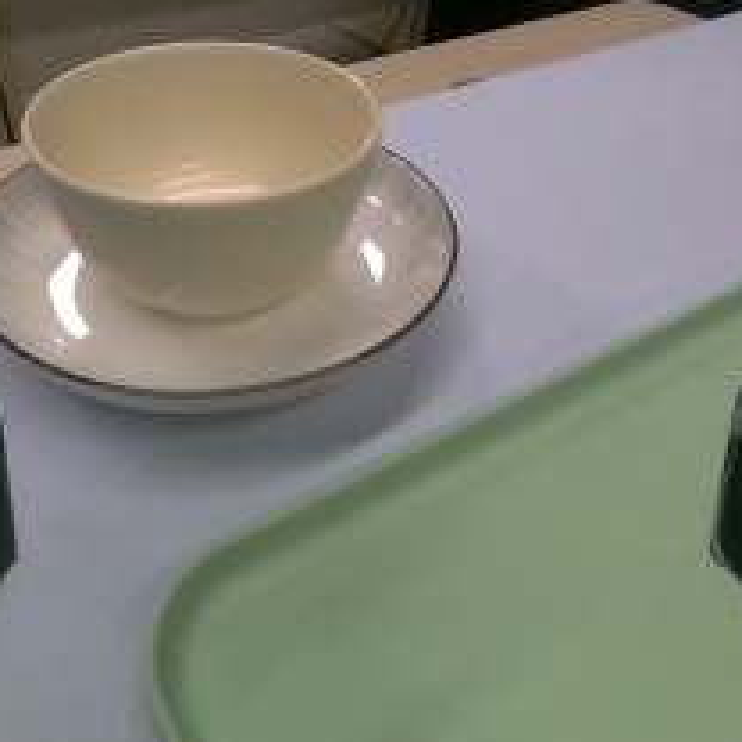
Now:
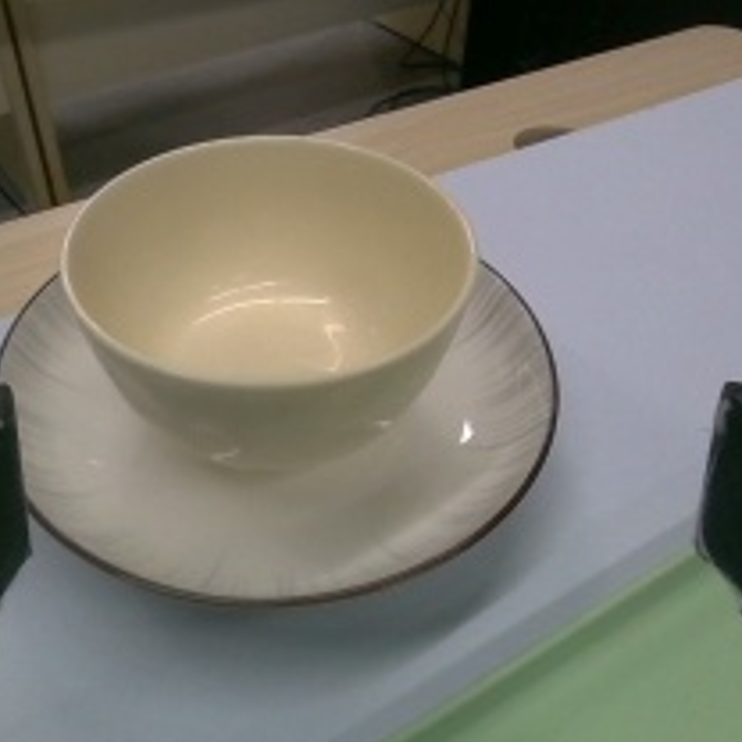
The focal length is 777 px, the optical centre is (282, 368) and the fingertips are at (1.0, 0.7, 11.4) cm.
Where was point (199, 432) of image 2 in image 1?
[145, 267]
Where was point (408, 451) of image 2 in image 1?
[332, 309]
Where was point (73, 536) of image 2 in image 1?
[39, 356]
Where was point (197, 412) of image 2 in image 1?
[141, 241]
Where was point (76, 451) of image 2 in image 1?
[41, 308]
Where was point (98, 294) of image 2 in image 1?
[55, 151]
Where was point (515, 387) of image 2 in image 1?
[424, 254]
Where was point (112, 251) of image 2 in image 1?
[69, 124]
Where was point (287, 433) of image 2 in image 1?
[219, 262]
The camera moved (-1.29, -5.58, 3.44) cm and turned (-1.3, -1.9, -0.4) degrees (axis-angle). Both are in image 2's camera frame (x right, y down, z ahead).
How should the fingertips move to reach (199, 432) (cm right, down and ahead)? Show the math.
Same point in image 1: (145, 267)
Lens distortion: small
With the camera's turn undone = (145, 267) rotated by (1.3, 1.9, 0.4) degrees = (172, 249)
Disparity in y = 249 - 432 = -183 px
Pixels from centre = 249 - 368 = -119 px
Depth = (focal length * move down - pixels from centre * move ahead) / disparity = (777 * (-5.58) - (-119) * 3.44) / (-183) = (-4335.66 - (-409.36)) / (-183) = -3926.3 / (-183) = 21.5 cm
Right of the camera = (x - centre x) * depth / focal length = (199 - 282) * 21.5 / 777 = -2.3 cm
Down from the camera = (y - centre y) * depth / focal length = (432 - 368) * 21.5 / 777 = 1.8 cm
Offset = (right, down, depth) - fingertips = (-2.3, 1.8, 21.5) - (1.0, 0.7, 11.4) = (-3.3, 1.1, 10.1) cm
Would the fingertips close on that exact spot? no
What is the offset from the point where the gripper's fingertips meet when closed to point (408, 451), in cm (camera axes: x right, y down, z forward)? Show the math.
Same point in image 1: (332, 309)
Lens distortion: small
With the camera's turn undone = (332, 309) rotated by (1.3, 1.9, 0.4) degrees = (359, 291)
Disparity in y = 291 - 451 = -160 px
Pixels from centre = 291 - 368 = -77 px
Depth = (focal length * move down - pixels from centre * move ahead) / disparity = (777 * (-5.58) - (-77) * 3.44) / (-160) = (-4335.66 - (-264.88)) / (-160) = -4070.78 / (-160) = 25.4 cm
Right of the camera = (x - centre x) * depth / focal length = (408 - 282) * 25.4 / 777 = 4.1 cm
Down from the camera = (y - centre y) * depth / focal length = (451 - 368) * 25.4 / 777 = 2.7 cm
Offset = (right, down, depth) - fingertips = (4.1, 2.7, 25.4) - (1.0, 0.7, 11.4) = (3.1, 2.0, 14.0) cm
Would the fingertips close on that exact spot? no
